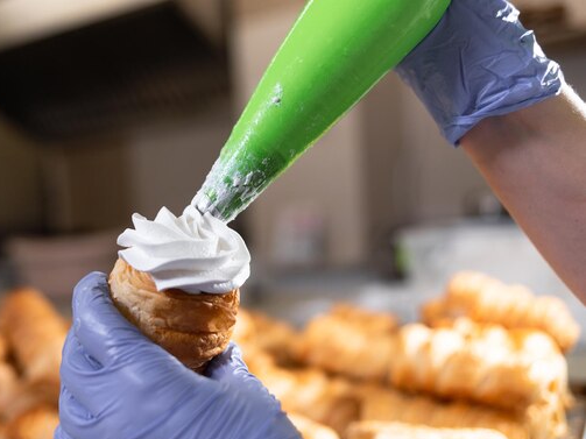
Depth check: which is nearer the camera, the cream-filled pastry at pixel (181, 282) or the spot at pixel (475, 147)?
cream-filled pastry at pixel (181, 282)
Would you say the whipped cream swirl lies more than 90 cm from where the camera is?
no
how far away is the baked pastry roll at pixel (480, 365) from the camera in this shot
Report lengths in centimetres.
57.6
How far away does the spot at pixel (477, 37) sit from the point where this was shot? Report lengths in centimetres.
46.5
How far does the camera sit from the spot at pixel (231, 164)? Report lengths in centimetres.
42.4
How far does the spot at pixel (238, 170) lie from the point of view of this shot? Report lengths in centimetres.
42.3
